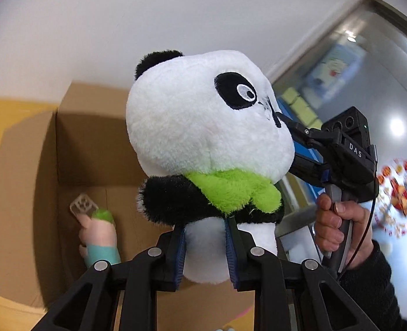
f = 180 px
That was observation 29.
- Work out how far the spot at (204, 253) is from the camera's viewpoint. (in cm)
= 9.9
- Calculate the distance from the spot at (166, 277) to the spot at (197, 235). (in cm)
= 3.8
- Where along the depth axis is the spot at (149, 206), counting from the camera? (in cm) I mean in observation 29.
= 9.7
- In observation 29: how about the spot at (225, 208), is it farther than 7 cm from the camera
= yes
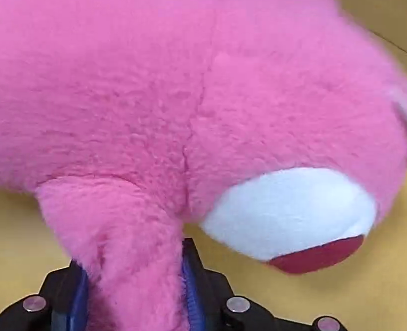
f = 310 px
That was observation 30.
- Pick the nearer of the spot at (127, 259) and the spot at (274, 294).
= spot at (127, 259)
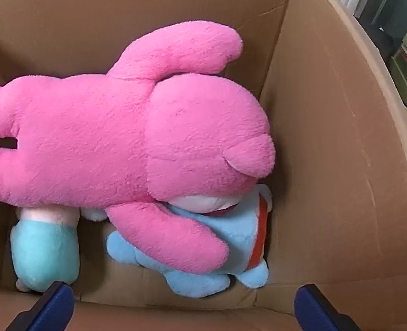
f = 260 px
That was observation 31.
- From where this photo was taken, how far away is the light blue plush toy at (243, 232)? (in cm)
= 25.2
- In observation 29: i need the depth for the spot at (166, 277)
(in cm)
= 6.5
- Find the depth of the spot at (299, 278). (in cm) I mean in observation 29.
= 5.8
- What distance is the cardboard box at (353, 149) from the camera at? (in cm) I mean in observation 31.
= 15.3
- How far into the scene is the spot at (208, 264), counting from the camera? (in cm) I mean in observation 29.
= 10.0
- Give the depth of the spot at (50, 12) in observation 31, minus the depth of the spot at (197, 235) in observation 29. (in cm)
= 10.5
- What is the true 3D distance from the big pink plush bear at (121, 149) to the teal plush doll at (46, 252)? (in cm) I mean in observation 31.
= 14.2
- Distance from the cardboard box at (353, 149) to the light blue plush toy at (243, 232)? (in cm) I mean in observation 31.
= 13.9
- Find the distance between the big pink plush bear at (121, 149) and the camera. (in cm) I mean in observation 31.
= 19.5
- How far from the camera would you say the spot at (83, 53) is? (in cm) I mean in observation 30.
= 10.6
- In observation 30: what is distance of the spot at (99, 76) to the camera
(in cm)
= 10.8
